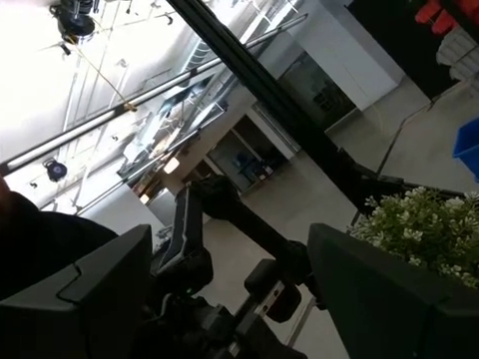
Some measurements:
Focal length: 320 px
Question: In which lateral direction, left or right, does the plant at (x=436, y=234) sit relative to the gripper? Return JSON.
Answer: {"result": "right"}

